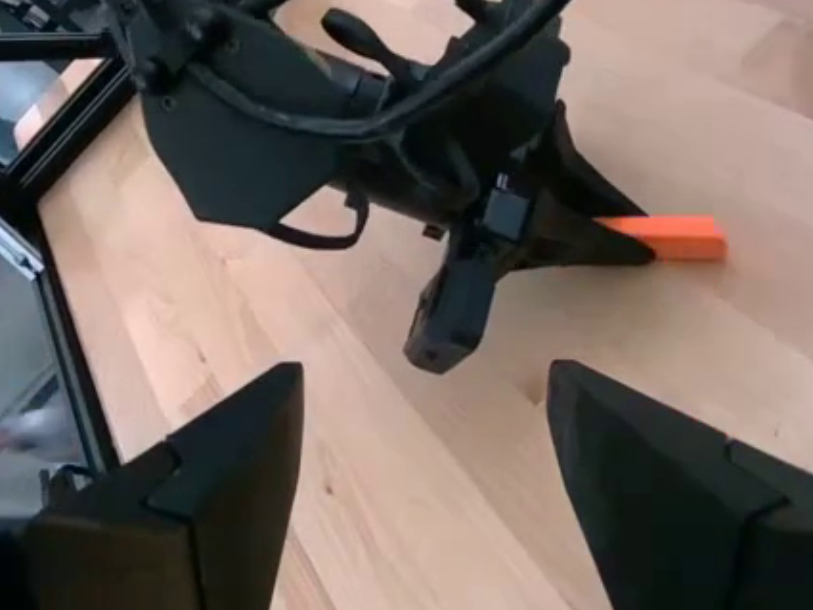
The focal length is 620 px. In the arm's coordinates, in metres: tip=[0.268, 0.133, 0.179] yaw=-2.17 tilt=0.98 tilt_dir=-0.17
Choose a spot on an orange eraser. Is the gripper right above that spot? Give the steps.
Orange eraser: pixel (685, 238)
Going straight down, the gripper lands at: (647, 518)
Gap right in the picture ≈ 0.041 m
Gap up in the picture ≈ 0.116 m
Picture right, in the arm's axes = (cos(yaw), sin(yaw)) = (cos(-2.17), sin(-2.17)) = (-0.564, -0.826)
Picture up, in the arm's axes = (-sin(yaw), cos(yaw)) = (0.826, -0.564)
Move = gap right * picture right + gap up * picture up = 0.041 * (-0.564, -0.826) + 0.116 * (0.826, -0.564) = (0.073, -0.099) m
Goal = tip + move = (0.268, 0.133) + (0.073, -0.099) = (0.341, 0.034) m
Distance to move = sqrt(0.073^2 + (-0.099)^2) = 0.123 m
Lined up (within 0.02 m)? 0.123 >= 0.02, so no
